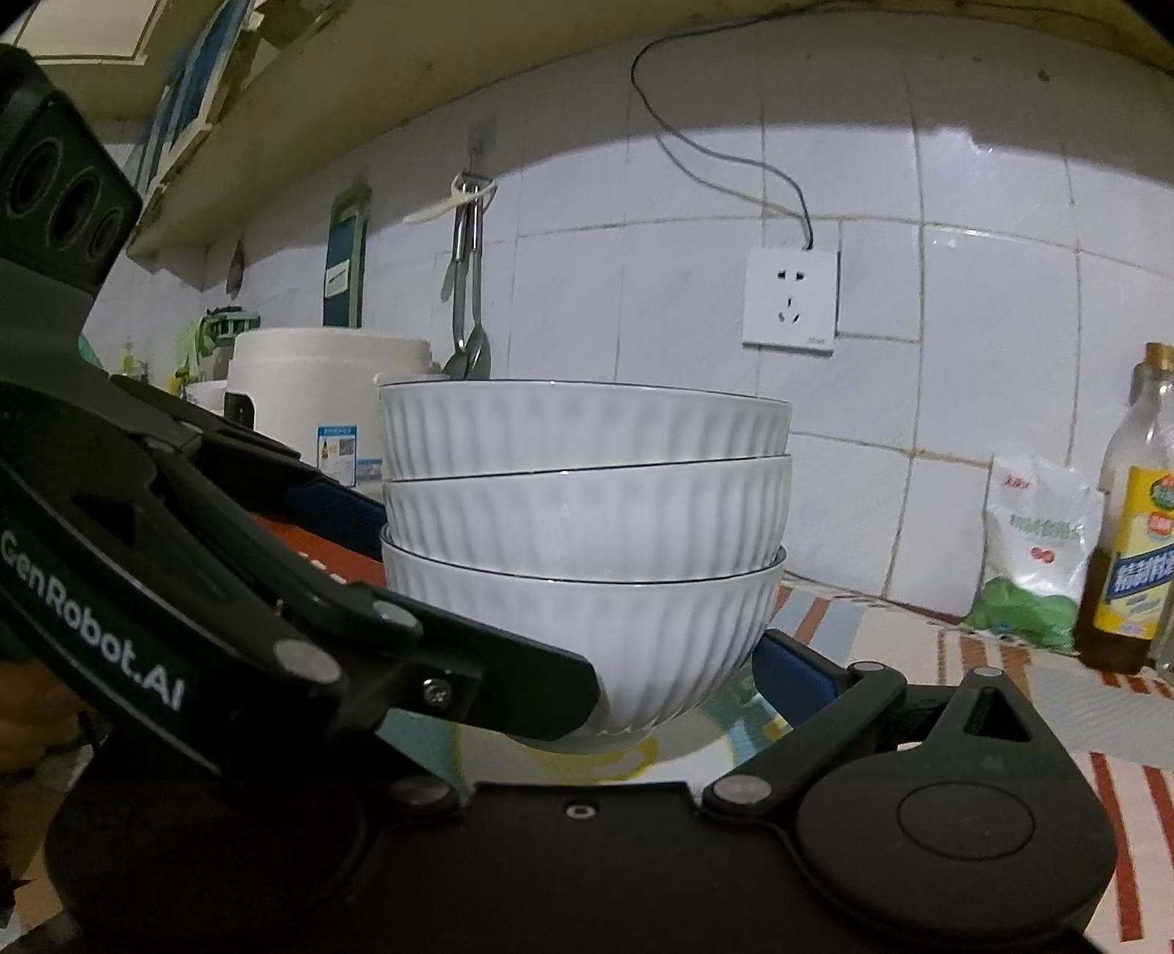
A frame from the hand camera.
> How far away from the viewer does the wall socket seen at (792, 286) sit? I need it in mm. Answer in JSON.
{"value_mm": 436}
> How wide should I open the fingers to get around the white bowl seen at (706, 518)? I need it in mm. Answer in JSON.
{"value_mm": 20}
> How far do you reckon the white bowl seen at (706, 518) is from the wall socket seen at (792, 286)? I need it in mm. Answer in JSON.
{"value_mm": 428}
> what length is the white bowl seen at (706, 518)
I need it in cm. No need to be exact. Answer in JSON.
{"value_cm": 9}
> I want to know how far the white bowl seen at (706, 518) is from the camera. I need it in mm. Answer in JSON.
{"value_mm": 98}
